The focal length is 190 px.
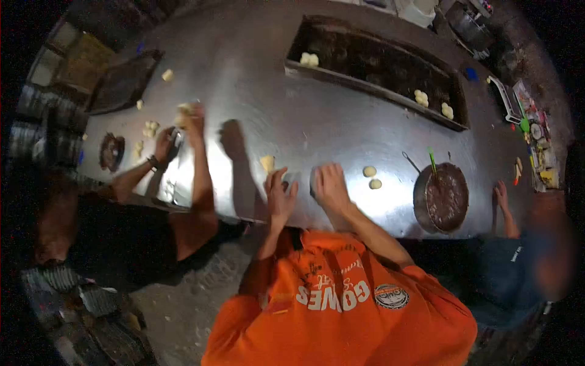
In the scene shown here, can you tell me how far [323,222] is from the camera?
0.566 meters

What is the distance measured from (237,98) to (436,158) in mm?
798

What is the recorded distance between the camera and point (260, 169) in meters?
0.567

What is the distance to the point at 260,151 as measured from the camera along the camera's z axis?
57.7 centimetres

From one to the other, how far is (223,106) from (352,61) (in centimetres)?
51.6

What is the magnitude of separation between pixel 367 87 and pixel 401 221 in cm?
48.3

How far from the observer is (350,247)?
1.267 ft

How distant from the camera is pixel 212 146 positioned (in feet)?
1.957

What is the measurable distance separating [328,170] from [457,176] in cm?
53.2

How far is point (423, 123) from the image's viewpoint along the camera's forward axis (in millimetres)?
567

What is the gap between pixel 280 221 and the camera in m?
0.448

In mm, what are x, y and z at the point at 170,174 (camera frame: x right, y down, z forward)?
(-464, -48, 594)

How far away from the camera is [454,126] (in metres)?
0.544

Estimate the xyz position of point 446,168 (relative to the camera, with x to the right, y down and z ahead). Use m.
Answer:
(0.553, -0.067, 0.511)

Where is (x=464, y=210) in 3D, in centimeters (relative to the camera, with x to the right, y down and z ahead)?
(69.0, 9.2, 51.8)

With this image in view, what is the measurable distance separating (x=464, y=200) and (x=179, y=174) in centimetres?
112.1

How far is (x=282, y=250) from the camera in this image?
476 millimetres
